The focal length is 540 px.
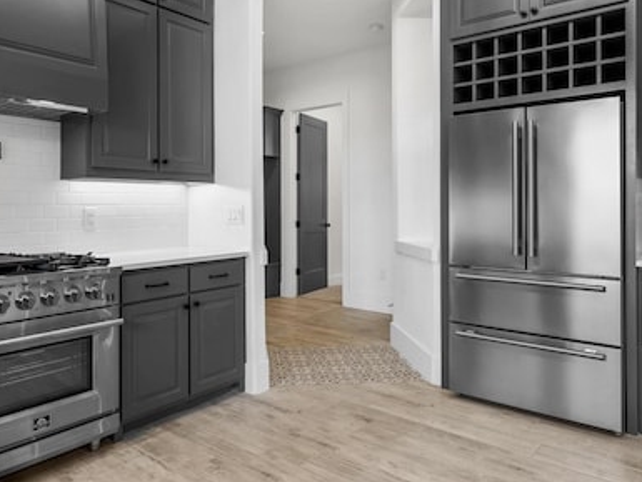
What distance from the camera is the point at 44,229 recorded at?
116 inches

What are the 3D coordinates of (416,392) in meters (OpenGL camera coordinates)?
(0.60, -0.96, -3.60)

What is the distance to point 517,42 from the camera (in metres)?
3.26

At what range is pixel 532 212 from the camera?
3172 mm

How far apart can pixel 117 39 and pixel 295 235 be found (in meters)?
4.17

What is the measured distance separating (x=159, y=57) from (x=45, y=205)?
109 cm

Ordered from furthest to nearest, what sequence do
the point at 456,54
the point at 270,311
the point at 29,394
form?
the point at 270,311, the point at 456,54, the point at 29,394

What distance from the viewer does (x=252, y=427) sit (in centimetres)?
301

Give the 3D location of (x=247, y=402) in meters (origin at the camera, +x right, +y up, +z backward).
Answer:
(-0.46, -0.98, -3.37)

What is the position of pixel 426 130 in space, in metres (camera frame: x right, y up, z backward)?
(0.85, 0.91, -4.45)

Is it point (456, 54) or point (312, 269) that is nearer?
point (456, 54)

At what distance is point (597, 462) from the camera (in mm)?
2721

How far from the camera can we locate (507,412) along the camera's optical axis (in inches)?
131

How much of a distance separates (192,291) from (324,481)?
125 centimetres

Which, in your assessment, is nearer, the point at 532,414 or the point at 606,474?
the point at 606,474

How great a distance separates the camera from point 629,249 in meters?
2.98

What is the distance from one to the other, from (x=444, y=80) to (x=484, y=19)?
0.43 meters

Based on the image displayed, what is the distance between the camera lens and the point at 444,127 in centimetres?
350

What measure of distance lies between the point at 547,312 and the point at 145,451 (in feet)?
7.47

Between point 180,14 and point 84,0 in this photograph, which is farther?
point 180,14

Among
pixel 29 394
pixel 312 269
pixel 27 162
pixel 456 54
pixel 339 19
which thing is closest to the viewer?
pixel 29 394

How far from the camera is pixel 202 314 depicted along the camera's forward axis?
319 cm

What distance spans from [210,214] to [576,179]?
2.23 m
